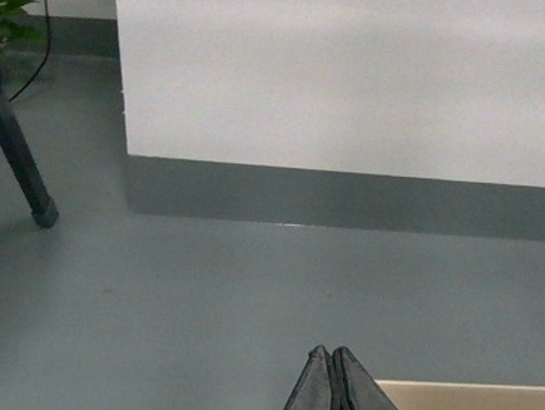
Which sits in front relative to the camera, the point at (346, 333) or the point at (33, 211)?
point at (346, 333)
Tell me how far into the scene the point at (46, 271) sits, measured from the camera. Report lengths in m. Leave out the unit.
0.972
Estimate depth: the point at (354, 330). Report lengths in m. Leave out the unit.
0.903
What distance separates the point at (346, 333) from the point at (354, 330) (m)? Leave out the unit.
0.015
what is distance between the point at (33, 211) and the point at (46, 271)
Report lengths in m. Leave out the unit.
0.124
